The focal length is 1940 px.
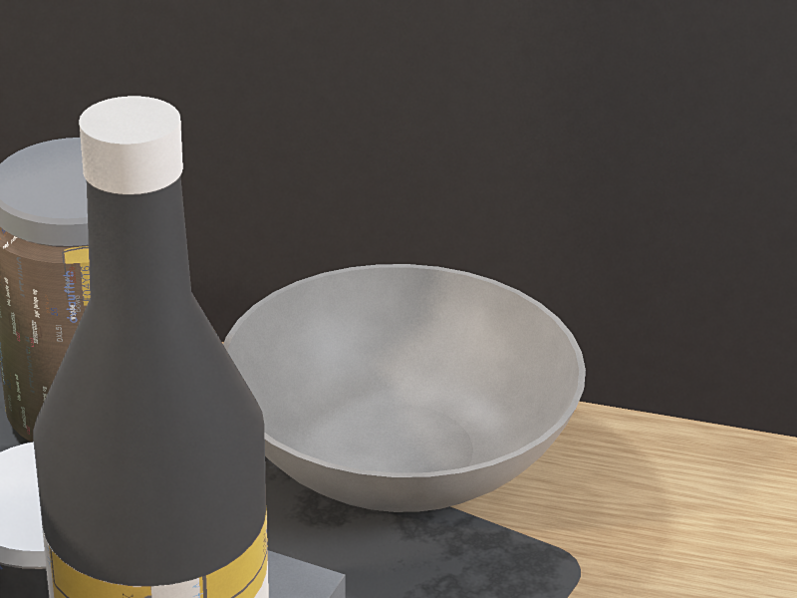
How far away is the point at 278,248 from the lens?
138.6cm

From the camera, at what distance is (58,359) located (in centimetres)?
89.0

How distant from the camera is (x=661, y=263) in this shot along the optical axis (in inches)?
51.69

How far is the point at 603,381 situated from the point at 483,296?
428 millimetres

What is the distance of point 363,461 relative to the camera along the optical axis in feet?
3.024

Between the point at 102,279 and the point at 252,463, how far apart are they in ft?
0.270

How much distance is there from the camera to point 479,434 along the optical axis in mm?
940

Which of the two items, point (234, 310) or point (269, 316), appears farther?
point (234, 310)

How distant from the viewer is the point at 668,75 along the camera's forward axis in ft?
4.058

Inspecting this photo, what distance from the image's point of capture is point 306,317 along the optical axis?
37.86 inches

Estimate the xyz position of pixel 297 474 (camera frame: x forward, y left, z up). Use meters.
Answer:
(0.861, 0.045, -0.078)

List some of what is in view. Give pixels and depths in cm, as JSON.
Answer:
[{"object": "bowl", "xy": [406, 383], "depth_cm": 97.0}]

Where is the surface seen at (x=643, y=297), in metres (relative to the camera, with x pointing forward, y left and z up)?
(1.331, -0.168, 0.001)

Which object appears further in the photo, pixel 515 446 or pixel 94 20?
pixel 94 20

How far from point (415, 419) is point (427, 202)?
403 mm

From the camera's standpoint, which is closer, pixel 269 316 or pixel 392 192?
pixel 269 316

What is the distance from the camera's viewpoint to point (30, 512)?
722 millimetres

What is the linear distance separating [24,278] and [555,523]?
0.266 m
